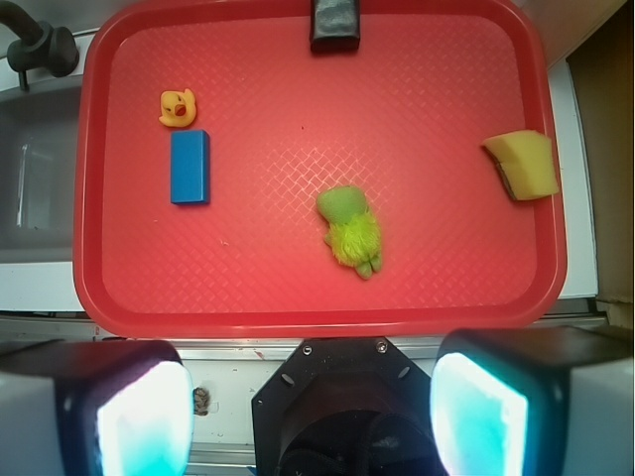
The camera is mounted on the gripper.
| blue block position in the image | column 190, row 167 |
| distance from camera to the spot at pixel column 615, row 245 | 25.6 centimetres |
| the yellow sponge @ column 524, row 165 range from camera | 25.1 centimetres |
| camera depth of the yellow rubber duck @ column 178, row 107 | 27.0 centimetres |
